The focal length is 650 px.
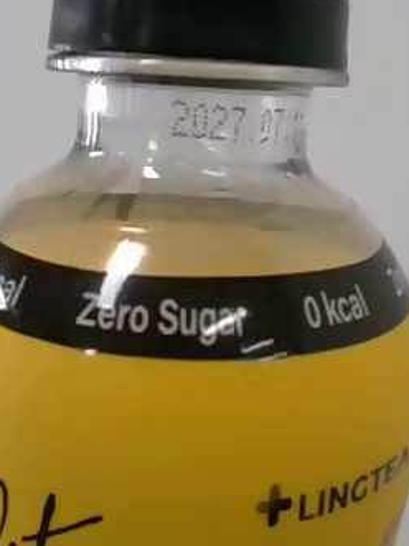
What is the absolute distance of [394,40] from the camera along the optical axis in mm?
253

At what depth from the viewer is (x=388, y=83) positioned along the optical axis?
0.254m

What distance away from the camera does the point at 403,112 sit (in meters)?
0.252

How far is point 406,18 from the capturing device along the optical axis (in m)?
0.251
